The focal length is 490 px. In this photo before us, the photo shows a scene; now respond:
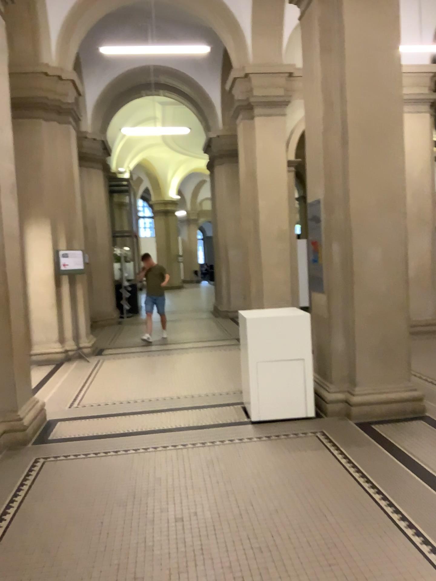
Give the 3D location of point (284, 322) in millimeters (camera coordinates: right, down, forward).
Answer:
(599, 309, 4504)

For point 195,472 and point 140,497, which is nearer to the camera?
point 140,497

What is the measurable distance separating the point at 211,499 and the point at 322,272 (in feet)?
8.03

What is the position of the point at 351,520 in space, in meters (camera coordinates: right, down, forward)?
(0.77, 1.33, 2.81)

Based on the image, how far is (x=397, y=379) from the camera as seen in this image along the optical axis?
15.2 ft

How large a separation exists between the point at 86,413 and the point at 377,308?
292 centimetres

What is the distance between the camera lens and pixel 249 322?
450 cm

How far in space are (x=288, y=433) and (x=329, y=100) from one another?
3.08 metres

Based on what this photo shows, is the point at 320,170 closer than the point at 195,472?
No

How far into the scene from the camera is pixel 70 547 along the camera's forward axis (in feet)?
8.79

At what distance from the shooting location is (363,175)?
446cm

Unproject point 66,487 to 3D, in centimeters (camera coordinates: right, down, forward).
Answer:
(-106, 138, 339)

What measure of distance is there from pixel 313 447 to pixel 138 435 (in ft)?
5.00

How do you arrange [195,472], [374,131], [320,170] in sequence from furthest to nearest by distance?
[320,170], [374,131], [195,472]

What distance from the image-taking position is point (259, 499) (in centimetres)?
310

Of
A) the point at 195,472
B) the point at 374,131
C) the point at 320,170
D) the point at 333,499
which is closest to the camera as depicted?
the point at 333,499

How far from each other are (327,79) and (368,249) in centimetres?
165

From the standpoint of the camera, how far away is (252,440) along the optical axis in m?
4.11

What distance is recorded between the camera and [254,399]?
14.9 ft

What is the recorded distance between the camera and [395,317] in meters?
4.57

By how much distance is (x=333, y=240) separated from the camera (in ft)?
15.2

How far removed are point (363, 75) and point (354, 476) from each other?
11.3 feet
